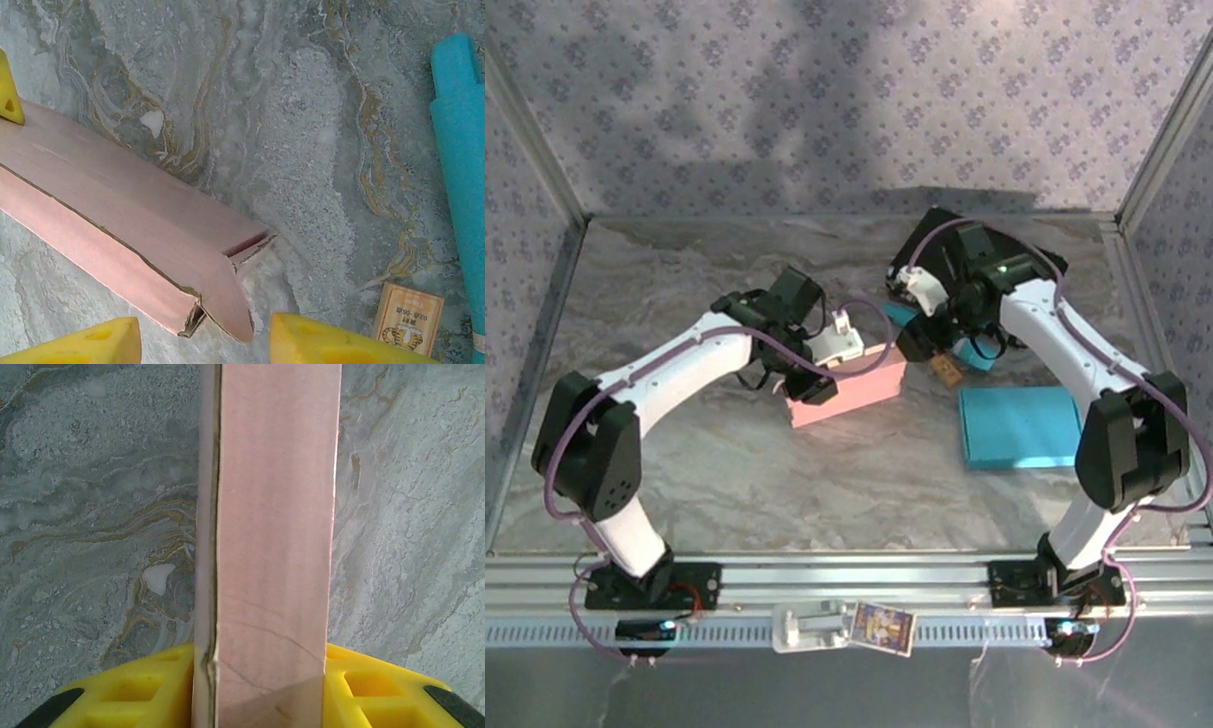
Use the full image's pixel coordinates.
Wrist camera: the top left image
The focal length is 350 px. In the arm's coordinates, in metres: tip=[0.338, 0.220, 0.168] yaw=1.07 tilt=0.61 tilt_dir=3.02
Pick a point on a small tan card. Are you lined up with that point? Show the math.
Small tan card: pixel (407, 318)
Spot straight below the gripper: (259, 275)
Offset right in the picture ≈ 0.087 m
Offset up in the picture ≈ -0.023 m
Picture right, in the arm's axes = (cos(yaw), sin(yaw)) = (cos(1.07), sin(1.07)) = (0.480, 0.877)
Picture up, in the arm's axes = (-sin(yaw), cos(yaw)) = (-0.877, 0.480)
Move = offset right × picture right + offset up × picture up = 0.087 × (0.480, 0.877) + (-0.023) × (-0.877, 0.480) = (0.062, 0.065) m
Target = tip + move = (0.338, 0.220) + (0.062, 0.065) = (0.400, 0.285) m
Length of the move = √(0.062² + 0.065²) = 0.090 m
Lined up (within 0.02 m)? 0.090 ≥ 0.02, so no
